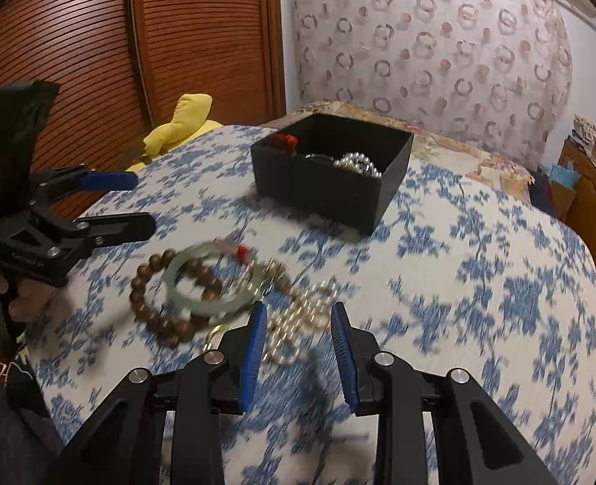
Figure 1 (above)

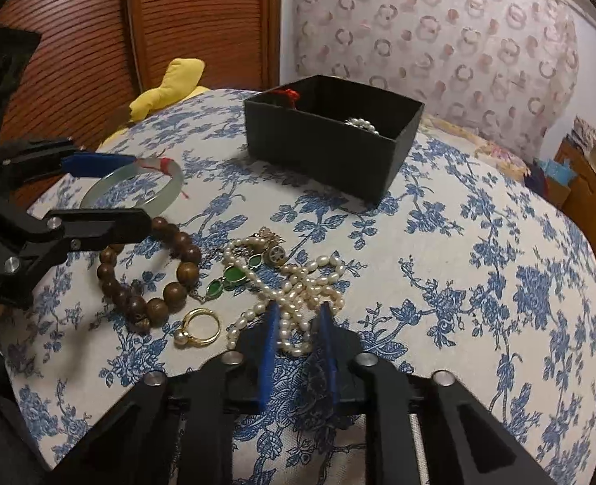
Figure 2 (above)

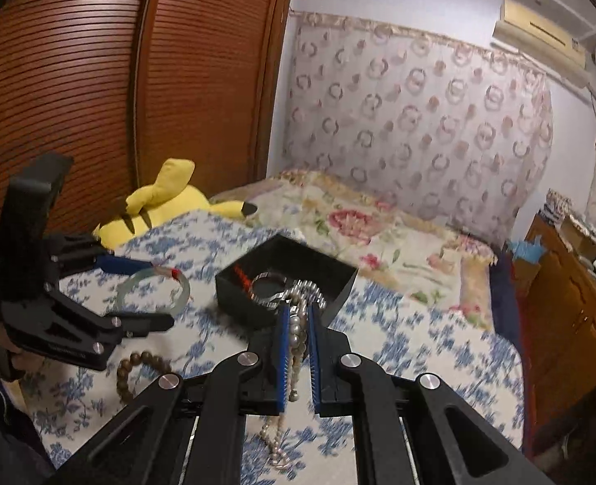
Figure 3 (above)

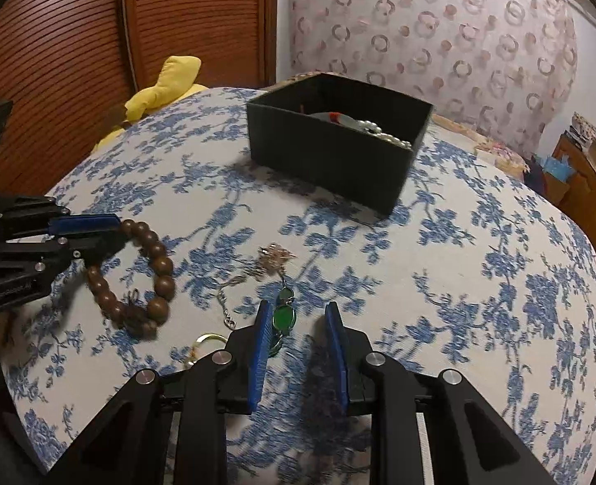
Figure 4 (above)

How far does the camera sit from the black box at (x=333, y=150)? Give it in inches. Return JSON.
{"value_in": 6.5}

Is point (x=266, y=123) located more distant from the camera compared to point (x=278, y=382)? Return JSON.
{"value": true}

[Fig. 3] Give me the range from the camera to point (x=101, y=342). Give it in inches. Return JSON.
{"value_in": 4.4}

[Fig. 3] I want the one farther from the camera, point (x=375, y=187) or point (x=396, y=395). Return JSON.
{"value": "point (x=375, y=187)"}

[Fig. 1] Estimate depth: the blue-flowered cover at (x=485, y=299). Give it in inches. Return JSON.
{"value_in": 6.2}

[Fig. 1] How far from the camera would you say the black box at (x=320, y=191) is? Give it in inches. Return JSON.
{"value_in": 8.4}

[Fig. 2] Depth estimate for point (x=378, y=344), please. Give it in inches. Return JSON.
{"value_in": 4.7}

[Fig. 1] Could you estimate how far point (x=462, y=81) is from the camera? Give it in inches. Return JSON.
{"value_in": 51.5}

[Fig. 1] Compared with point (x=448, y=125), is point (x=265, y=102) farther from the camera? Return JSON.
{"value": false}

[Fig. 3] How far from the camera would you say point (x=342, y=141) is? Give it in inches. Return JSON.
{"value_in": 80.5}

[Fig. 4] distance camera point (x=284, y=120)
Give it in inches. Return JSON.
{"value_in": 6.5}

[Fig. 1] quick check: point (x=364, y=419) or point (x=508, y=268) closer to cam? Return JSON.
{"value": "point (x=364, y=419)"}

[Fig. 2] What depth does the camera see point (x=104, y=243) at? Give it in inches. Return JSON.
{"value_in": 3.5}

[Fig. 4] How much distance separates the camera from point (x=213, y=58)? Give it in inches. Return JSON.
{"value_in": 32.3}

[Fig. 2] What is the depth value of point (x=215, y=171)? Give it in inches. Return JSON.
{"value_in": 8.4}

